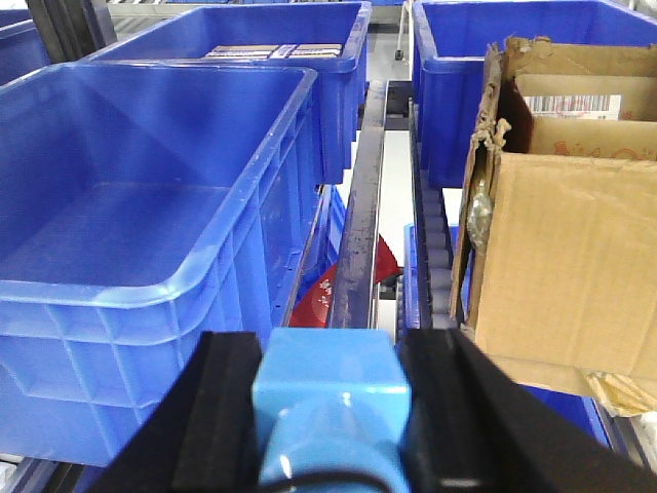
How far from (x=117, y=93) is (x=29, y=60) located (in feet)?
1.153

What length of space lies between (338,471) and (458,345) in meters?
0.037

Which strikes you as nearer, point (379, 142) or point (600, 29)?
point (379, 142)

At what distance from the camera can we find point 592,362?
34.6 cm

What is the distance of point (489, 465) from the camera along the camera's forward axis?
0.077 m

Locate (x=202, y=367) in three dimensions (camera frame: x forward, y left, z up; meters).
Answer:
(0.096, 0.023, -0.025)

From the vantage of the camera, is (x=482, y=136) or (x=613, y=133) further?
(x=613, y=133)

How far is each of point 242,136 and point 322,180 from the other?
114mm

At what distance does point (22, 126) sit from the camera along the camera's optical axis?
539 mm

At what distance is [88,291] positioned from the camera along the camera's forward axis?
0.236 meters

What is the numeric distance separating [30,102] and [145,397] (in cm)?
40.5

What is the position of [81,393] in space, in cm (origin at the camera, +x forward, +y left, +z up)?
(27.9, 13.1, -8.8)

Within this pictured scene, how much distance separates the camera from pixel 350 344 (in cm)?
10.5

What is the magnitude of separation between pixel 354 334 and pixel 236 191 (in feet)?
0.736

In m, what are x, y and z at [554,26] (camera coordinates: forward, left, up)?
(0.938, -0.412, 0.369)

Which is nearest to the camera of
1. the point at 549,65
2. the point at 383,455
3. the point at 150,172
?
the point at 383,455

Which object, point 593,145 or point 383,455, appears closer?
point 383,455

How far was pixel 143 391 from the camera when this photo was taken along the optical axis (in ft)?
0.909

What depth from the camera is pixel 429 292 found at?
49.5 centimetres

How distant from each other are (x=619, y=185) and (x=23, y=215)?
0.560 metres

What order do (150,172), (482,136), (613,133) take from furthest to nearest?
(150,172)
(613,133)
(482,136)

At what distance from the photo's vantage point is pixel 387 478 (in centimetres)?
8.0

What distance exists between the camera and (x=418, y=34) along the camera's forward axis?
716 mm
